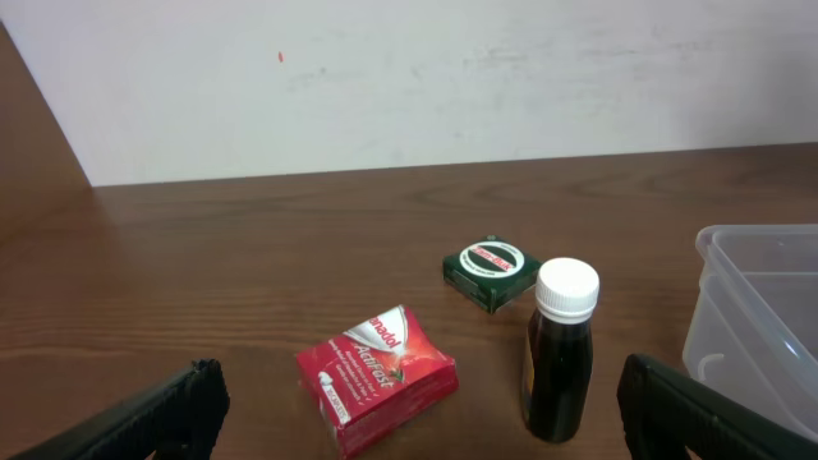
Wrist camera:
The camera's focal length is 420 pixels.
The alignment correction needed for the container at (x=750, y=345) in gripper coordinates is 0.169m right and 0.069m down.
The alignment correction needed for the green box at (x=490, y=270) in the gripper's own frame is 0.067m right and 0.115m down.
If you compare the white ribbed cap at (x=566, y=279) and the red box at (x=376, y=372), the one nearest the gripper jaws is the white ribbed cap.
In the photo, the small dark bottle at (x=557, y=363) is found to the right of the gripper.
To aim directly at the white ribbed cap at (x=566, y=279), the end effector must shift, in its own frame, down.
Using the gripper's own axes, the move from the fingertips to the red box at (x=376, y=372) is 0.022m left, 0.123m down and 0.125m forward.
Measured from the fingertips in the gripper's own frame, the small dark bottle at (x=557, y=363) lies 0.077m right, 0.086m down and 0.094m forward.
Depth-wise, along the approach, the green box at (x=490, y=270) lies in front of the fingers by 0.235m.
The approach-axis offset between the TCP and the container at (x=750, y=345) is 0.088m.
